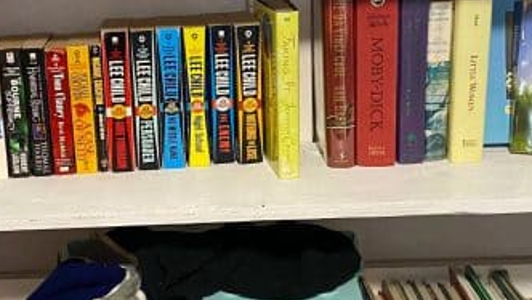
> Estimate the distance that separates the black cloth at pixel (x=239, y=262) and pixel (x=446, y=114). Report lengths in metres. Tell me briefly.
About 0.30 metres.
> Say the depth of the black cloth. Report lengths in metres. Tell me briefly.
Close to 1.47 metres.
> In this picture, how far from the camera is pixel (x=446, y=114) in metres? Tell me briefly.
Approximately 1.49 metres.
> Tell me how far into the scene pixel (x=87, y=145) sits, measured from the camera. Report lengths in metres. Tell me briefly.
It's roughly 1.49 metres from the lens.
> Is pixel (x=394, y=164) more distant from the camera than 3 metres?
Nope
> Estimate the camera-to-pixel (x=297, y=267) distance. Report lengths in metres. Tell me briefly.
Close to 1.47 metres.
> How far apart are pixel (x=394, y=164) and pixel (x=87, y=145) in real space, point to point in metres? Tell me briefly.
roughly 0.37 metres
